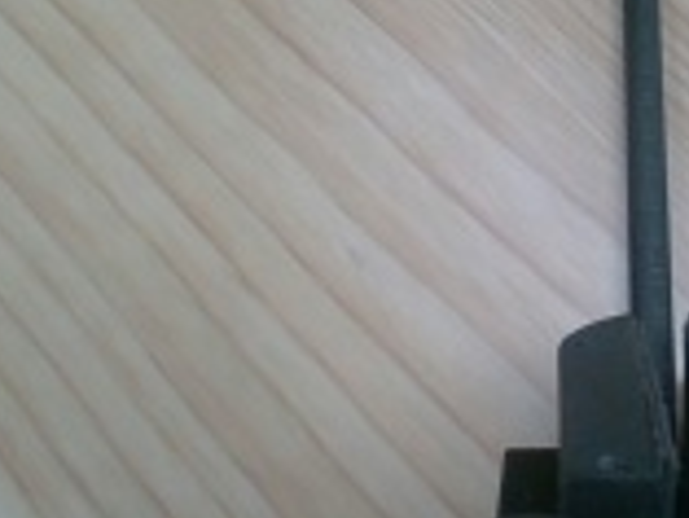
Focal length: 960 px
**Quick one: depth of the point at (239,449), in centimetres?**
I'd estimate 12.0 centimetres.

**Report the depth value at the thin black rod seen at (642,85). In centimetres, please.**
Its depth is about 12.4 centimetres.

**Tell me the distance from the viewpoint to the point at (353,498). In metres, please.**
Roughly 0.113 metres from the viewpoint.

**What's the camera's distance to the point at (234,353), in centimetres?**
That's 12.5 centimetres.

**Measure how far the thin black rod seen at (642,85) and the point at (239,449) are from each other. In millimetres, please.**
My estimate is 70 millimetres.

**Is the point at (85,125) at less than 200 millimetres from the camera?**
yes

